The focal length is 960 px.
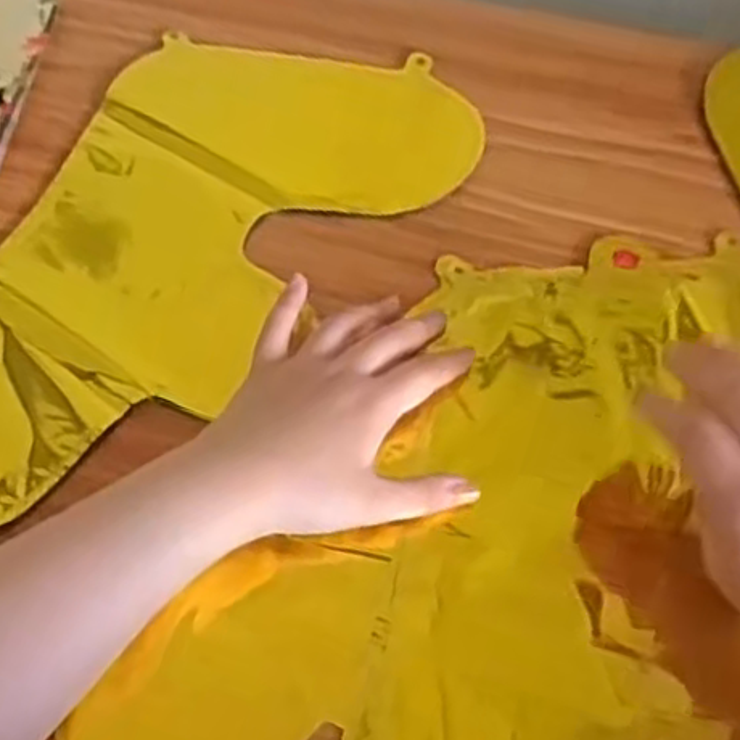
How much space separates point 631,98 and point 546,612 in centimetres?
33.8

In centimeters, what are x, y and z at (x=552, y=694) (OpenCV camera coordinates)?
(8.6, 15.2, 44.3)

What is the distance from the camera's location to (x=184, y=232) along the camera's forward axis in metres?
0.569

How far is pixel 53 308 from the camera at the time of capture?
0.529m

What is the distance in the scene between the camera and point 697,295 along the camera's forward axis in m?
0.570

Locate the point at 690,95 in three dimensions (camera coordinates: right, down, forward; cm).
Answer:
(18.6, -15.6, 64.9)

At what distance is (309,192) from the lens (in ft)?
1.953

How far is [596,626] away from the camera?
0.462 m

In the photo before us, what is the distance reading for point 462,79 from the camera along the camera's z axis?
0.650 m

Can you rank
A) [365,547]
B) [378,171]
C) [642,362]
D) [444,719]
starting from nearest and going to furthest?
[444,719]
[365,547]
[642,362]
[378,171]

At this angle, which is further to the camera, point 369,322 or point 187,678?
point 369,322

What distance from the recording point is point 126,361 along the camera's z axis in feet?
1.706

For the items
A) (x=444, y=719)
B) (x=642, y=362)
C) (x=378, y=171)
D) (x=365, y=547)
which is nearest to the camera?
(x=444, y=719)

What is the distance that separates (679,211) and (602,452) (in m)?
0.164

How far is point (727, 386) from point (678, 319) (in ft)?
0.370

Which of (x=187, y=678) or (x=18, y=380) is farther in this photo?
(x=18, y=380)

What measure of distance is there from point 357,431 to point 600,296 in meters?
0.173

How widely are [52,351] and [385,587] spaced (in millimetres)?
219

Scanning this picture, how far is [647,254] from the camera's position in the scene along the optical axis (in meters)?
0.584

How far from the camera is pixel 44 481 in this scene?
472mm

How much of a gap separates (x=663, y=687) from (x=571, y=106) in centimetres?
36.1

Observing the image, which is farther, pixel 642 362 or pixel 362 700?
pixel 642 362

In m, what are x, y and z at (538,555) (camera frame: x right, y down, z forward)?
(0.083, 0.094, 0.485)
